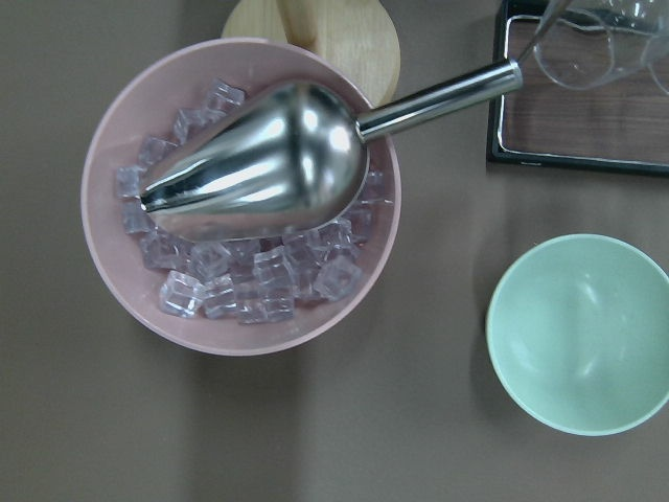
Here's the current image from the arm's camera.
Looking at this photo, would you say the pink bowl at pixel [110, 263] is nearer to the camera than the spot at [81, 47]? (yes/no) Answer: Yes.
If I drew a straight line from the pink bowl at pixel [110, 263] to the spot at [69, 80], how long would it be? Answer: 8 inches.
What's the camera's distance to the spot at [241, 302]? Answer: 13 inches.
